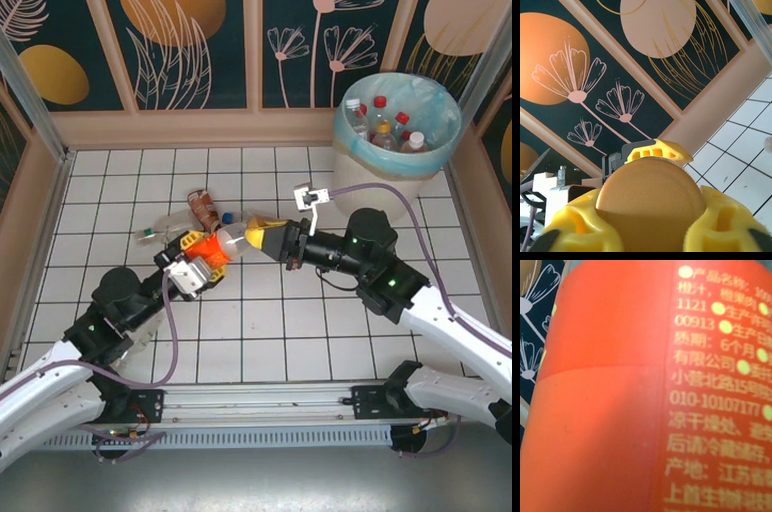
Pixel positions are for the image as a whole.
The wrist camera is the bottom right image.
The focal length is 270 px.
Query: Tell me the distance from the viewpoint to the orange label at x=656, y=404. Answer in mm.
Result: 49 millimeters
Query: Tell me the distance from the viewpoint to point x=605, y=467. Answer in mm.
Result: 46 millimeters
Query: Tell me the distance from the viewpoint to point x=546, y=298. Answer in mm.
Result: 638 millimeters
